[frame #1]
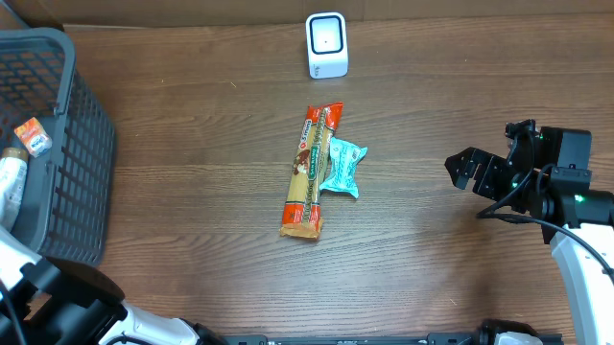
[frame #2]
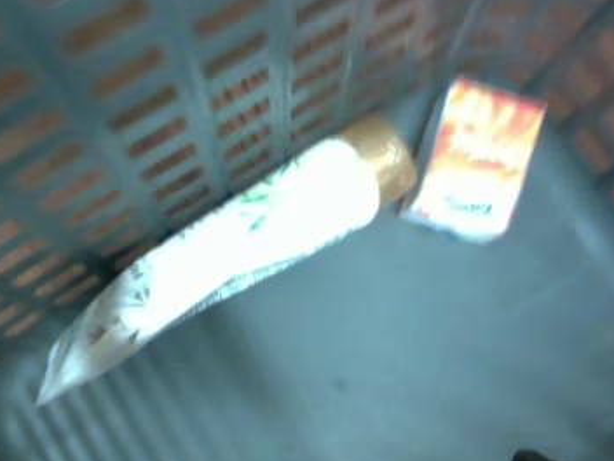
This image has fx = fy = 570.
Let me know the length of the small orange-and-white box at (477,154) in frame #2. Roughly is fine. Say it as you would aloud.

eighty-two millimetres

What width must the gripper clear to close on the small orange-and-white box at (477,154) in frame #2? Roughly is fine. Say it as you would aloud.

fifty-five millimetres

